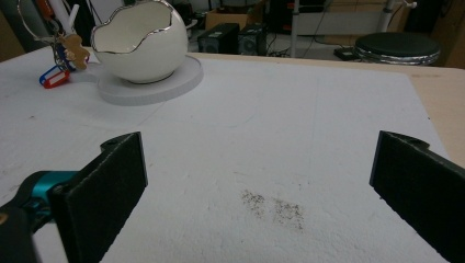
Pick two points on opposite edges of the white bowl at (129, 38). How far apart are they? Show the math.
True size ≈ 12.2 cm
Edges: (109, 70), (177, 13)
Apparent size = √((177 − 109)² + (70 − 13)²) = 89 px
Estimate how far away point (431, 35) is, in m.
1.996
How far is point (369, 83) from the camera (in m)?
0.340
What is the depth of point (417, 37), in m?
1.046
